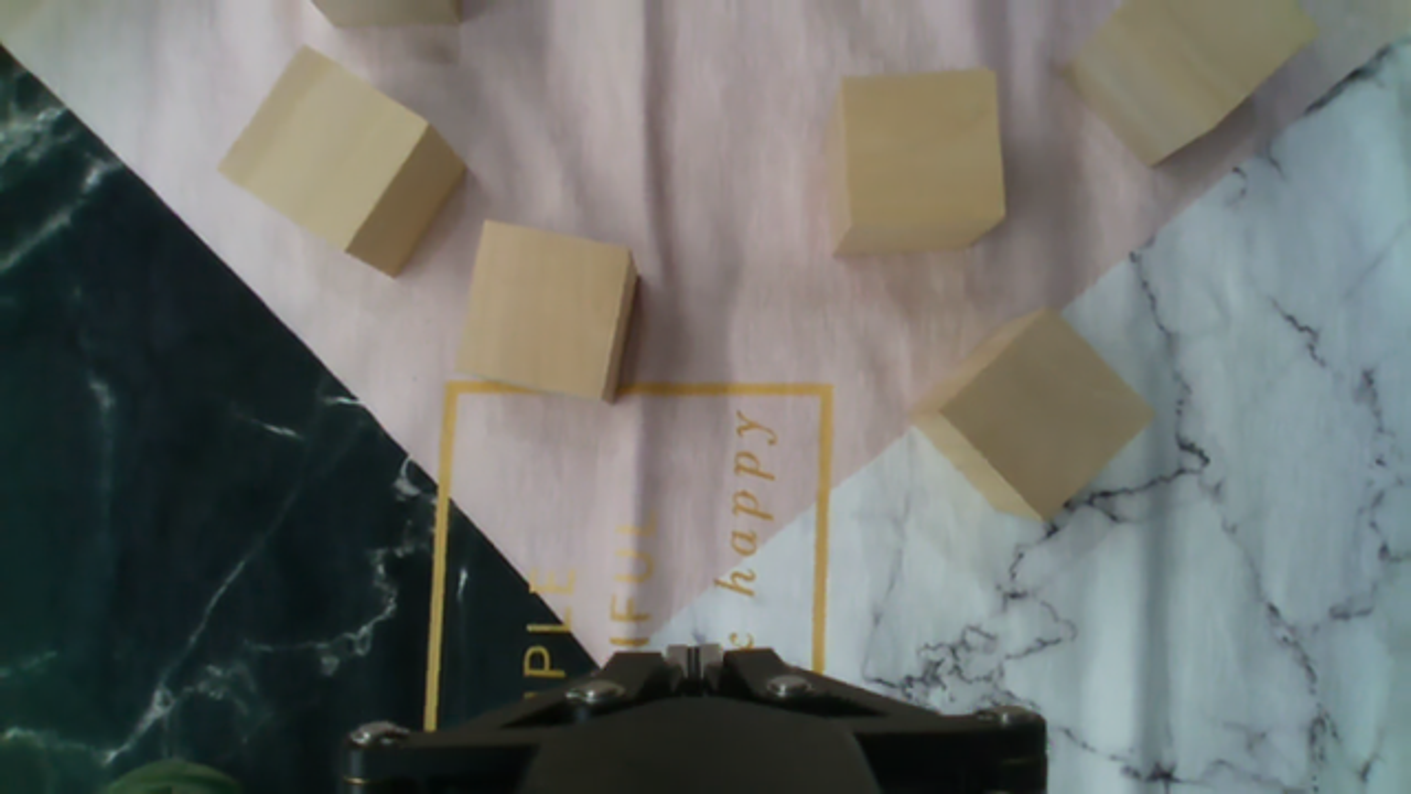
To pick up the light-tan wooden cube at pixel (x=556, y=279), how wide is it across? No need to be exact.
0.06 metres
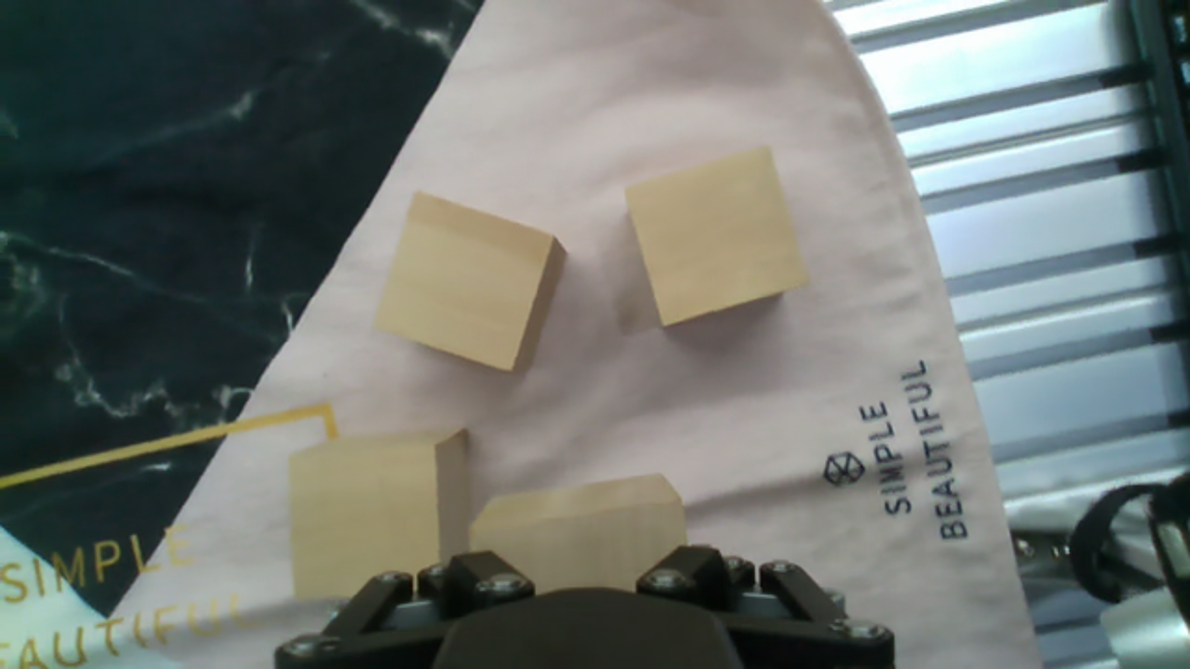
To pick up the block at pixel (x=713, y=223), how wide is it across? No need to be exact.
0.06 metres
